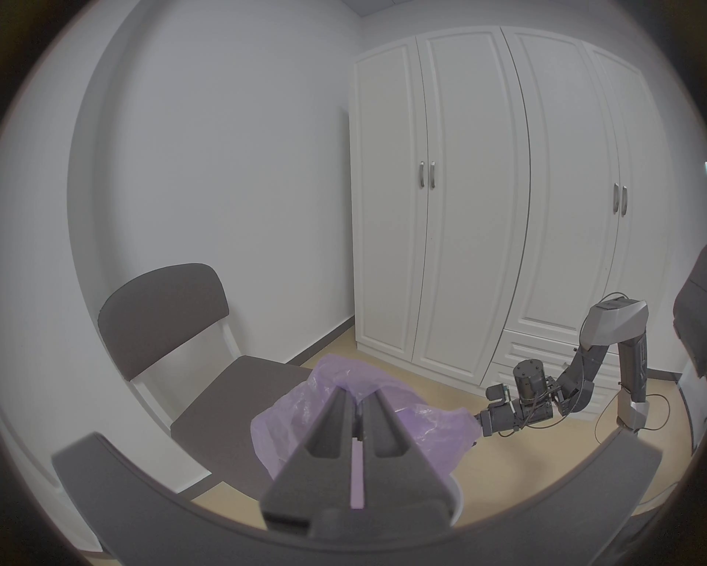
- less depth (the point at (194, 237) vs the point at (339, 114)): the point at (194, 237)
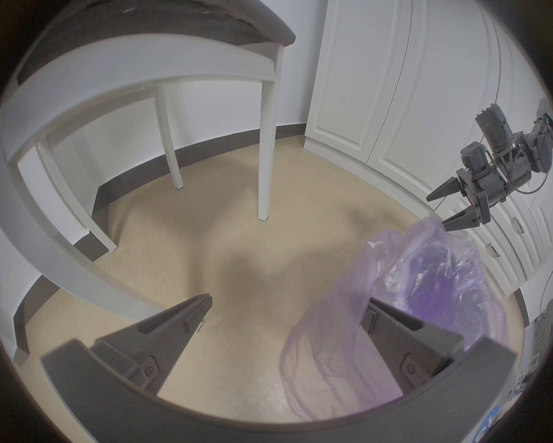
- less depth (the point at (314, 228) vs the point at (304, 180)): the point at (314, 228)
